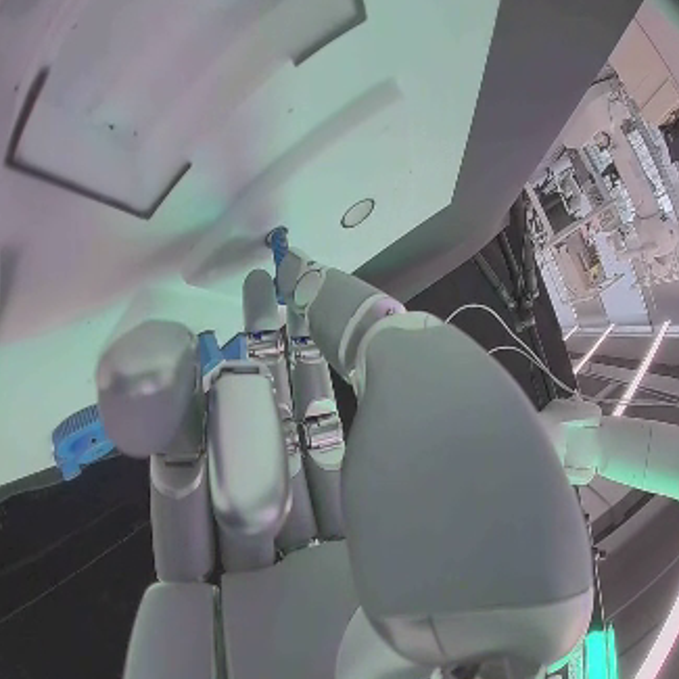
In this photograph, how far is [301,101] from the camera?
7.8cm

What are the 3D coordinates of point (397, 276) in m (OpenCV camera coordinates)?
(0.080, -0.070, 0.382)

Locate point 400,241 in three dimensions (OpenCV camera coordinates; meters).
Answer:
(0.056, -0.075, 0.260)

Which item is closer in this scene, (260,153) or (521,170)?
(260,153)

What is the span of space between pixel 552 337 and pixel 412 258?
4.132 feet

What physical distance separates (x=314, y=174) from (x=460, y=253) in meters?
0.462

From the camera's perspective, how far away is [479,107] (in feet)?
0.416

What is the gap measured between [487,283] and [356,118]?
2.117 feet

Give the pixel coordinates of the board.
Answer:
[82,289]

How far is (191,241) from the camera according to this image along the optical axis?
0.105m

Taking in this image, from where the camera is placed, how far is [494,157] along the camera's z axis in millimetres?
196

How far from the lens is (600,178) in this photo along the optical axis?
2097mm

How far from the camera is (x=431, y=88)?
0.330 feet

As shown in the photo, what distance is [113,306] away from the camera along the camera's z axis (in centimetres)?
10.1

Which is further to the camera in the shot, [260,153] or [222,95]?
[260,153]

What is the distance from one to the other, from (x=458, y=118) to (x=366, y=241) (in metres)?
0.101

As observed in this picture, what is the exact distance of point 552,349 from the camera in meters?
1.141

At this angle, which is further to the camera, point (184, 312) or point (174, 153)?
point (184, 312)
